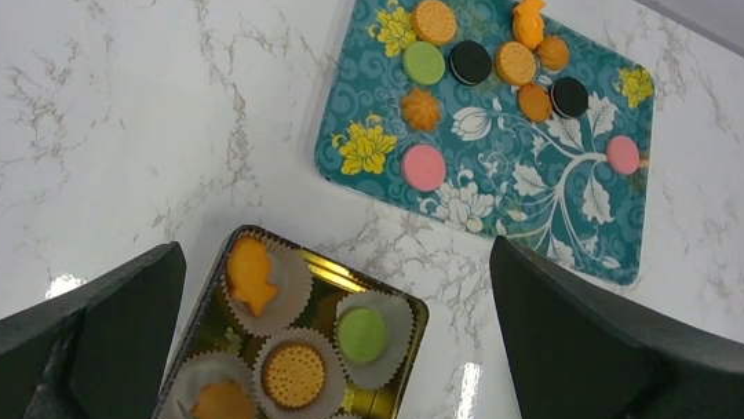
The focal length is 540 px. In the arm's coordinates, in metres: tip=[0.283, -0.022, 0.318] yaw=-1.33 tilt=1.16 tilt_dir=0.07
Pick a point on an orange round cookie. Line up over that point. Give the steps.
Orange round cookie: pixel (434, 22)
Spot straight below the gripper: (212, 297)
Offset right in the picture ≈ 0.208 m
Offset up in the picture ≈ 0.273 m
Picture right, in the arm's axes = (cos(yaw), sin(yaw)) = (cos(-1.33), sin(-1.33)) = (0.238, -0.971)
Picture up, in the arm's axes = (-sin(yaw), cos(yaw)) = (0.971, 0.238)
Move = offset right × picture right + offset up × picture up = 0.208 × (0.238, -0.971) + 0.273 × (0.971, 0.238) = (0.315, -0.137) m
Target = tip + move = (0.283, -0.022) + (0.315, -0.137) = (0.598, -0.159) m
Length of the move = √(0.315² + (-0.137)²) = 0.344 m
Lined up to begin with (within 0.02 m)? 0.344 ≥ 0.02, so no
